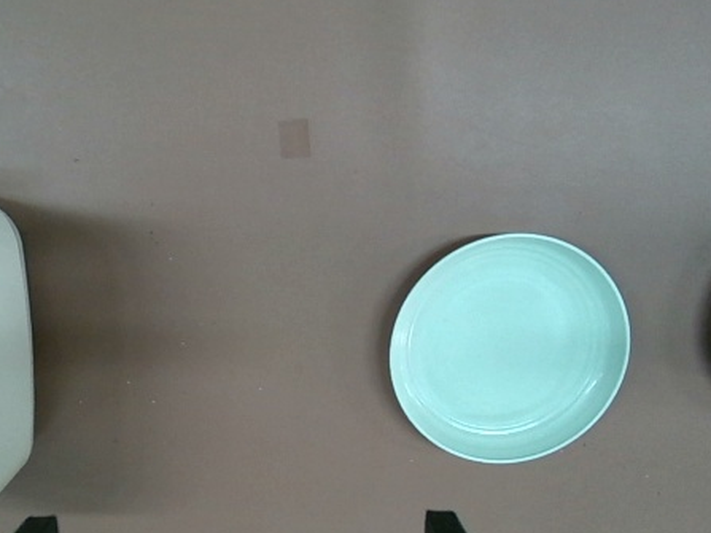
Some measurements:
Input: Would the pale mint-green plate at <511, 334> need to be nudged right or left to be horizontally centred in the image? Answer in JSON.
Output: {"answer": "left"}
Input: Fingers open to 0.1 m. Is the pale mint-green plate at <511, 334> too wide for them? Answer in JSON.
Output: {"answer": true}
